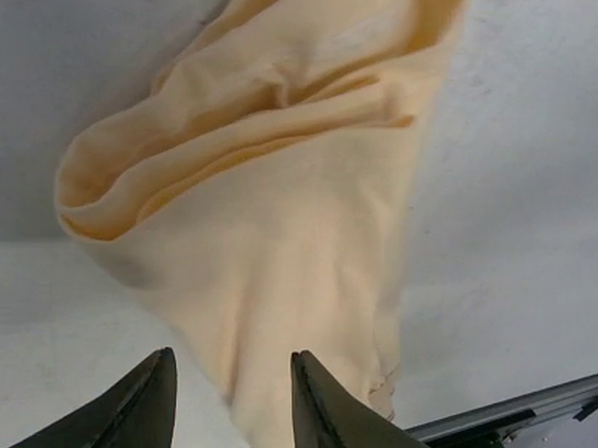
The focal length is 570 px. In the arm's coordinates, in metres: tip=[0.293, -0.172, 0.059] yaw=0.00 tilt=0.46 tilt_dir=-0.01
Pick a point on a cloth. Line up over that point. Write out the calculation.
Cloth: pixel (243, 197)
Spot straight below the gripper: (170, 240)
Gap right in the image ~ 0.017 m
Gap up in the image ~ 0.026 m
Image right, in the arm's axes = (cos(yaw), sin(yaw)) = (cos(0.00), sin(0.00)) = (1.000, 0.000)
Image up, in the arm's axes = (-sin(yaw), cos(yaw)) = (0.000, 1.000)
Move = gap right * image right + gap up * image up = 0.017 * (1.000, 0.000) + 0.026 * (0.000, 1.000) = (0.017, 0.026) m
New position = tip + move = (0.293, -0.172) + (0.017, 0.026) = (0.310, -0.146) m
Distance to move = sqrt(0.017**2 + 0.026**2) = 0.031 m
Lined up before the move (within 0.02 m)? 0.031 >= 0.02, so no
